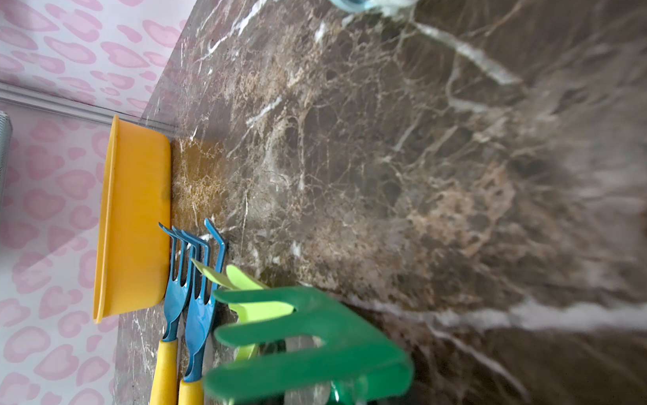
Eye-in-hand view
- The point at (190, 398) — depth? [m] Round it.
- That's 0.20 m.
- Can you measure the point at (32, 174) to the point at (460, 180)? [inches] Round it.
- About 36 in apart.
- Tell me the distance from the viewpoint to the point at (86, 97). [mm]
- The point at (86, 97) sits about 651 mm away.
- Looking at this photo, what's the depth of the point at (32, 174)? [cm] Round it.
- It's about 63 cm away.
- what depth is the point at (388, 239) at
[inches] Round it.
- Its depth is about 4 in.
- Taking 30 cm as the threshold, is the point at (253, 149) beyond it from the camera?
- No
